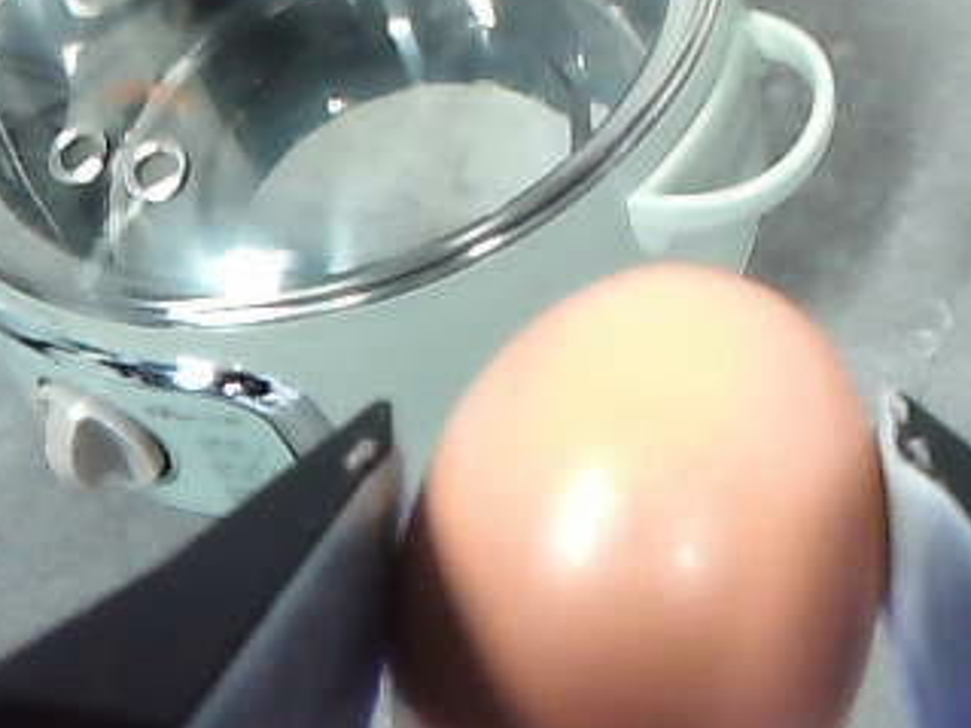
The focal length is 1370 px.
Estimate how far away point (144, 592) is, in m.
0.09
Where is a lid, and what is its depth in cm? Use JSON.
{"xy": [321, 1], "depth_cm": 49.6}
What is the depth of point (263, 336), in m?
0.32
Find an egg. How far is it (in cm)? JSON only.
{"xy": [646, 549], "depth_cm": 10.2}
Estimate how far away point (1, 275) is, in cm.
34.4
